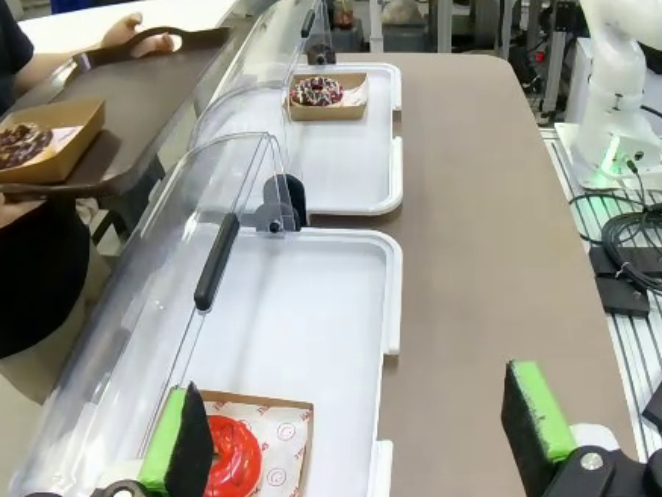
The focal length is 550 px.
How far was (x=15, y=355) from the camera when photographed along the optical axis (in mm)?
721

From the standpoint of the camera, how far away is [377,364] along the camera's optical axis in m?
0.540

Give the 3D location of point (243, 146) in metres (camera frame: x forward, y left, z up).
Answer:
(0.534, 0.087, 0.101)

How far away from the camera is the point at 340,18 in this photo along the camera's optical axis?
2.516 meters

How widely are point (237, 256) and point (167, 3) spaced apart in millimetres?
1223

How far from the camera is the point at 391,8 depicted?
244.6cm

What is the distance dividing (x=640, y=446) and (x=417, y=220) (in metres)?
0.427

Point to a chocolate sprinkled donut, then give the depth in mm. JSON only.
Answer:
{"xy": [317, 93], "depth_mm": 915}

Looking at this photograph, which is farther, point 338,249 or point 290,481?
point 338,249

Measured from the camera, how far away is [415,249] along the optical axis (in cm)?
68.3

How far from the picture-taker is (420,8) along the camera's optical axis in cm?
260.6

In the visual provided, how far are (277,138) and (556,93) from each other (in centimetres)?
218.2

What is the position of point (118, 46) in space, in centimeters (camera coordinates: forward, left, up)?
(68.5, 29.1, 27.8)

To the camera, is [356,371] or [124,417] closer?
[124,417]

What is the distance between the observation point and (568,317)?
0.589 metres

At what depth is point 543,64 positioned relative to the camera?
95.80 inches

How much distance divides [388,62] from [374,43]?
4.527 ft

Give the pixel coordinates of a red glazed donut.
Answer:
[226, 458]

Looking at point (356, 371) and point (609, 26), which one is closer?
point (356, 371)
